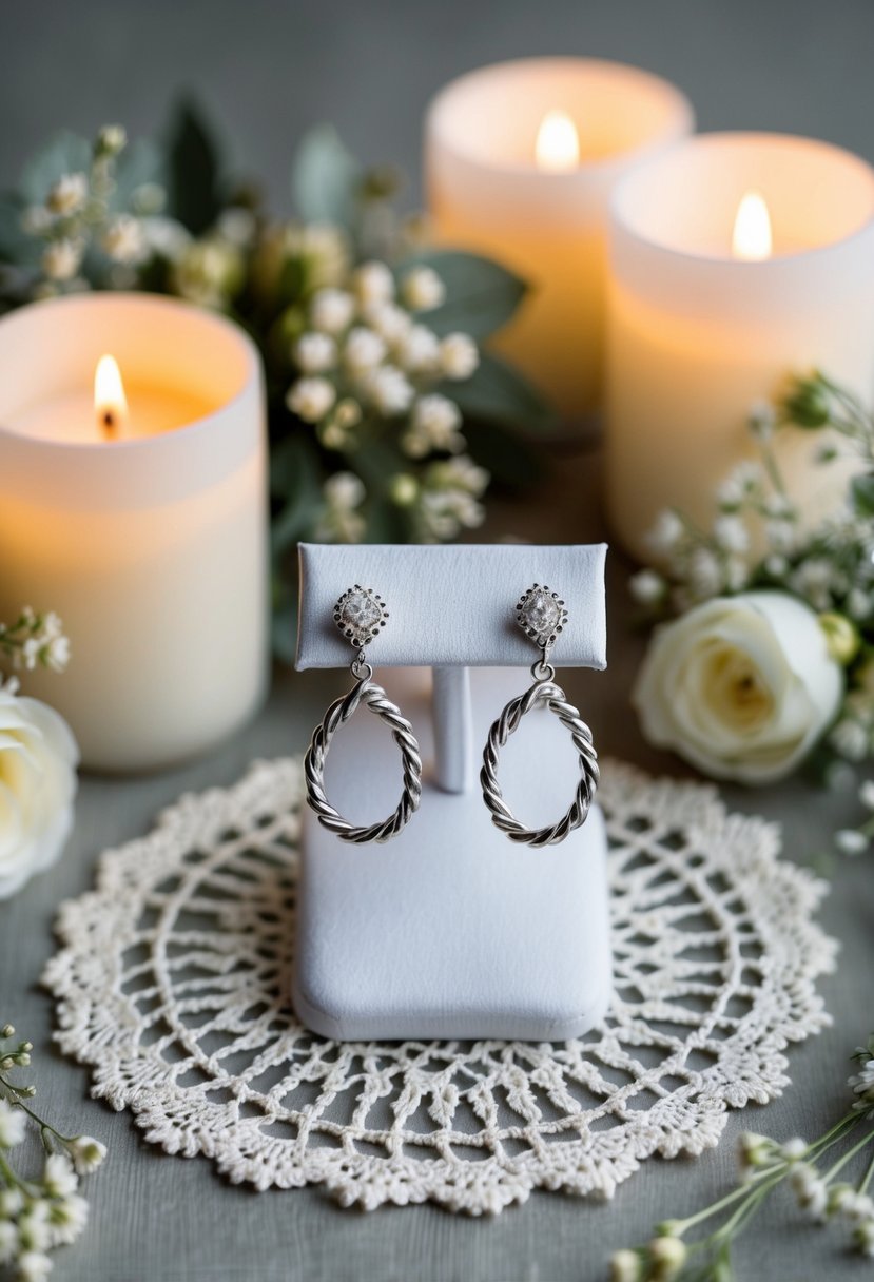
(1) So how far away from us is the lace doily in this picture?
Solution: 39.1 cm
(2) How far does the silver twisted hoop earring at (363,629) lie from the point of view of this shot?
Solution: 37.3 cm
(3) what is distance of the jewelry display stand at (450,859) to the camera
Solution: 40.7 cm
